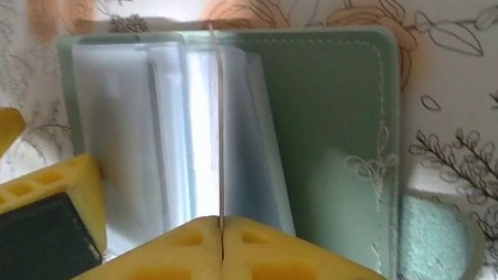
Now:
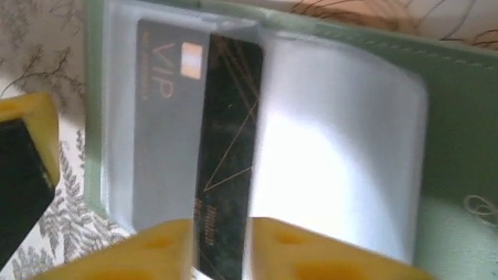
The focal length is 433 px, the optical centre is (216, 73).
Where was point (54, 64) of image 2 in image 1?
[49, 116]
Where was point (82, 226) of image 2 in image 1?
hidden
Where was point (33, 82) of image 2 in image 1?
[36, 135]
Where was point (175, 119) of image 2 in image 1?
[130, 139]
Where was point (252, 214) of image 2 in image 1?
[196, 212]
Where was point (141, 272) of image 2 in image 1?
on the gripper
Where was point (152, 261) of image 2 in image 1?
on the gripper
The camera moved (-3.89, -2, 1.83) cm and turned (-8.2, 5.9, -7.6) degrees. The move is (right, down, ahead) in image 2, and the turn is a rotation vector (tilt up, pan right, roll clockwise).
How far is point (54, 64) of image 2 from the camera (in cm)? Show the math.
In image 1: (49, 116)
Lens distortion: small
Without the rotation = (49, 116) rotated by (8.2, -5.9, 7.6) degrees = (-5, 28)
Parallax in x = -5 - 54 = -59 px
Pixels from centre = -5 - 216 = -221 px
Depth = (focal length * move right - pixels from centre * move ahead) / parallax = (433 * (-3.89) - (-221) * 1.83) / (-59) = (-1684.37 - (-404.43)) / (-59) = -1279.94 / (-59) = 21.7 cm
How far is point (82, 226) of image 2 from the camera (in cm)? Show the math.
In image 1: hidden, so can't triangulate
Depth: about 21.9 cm
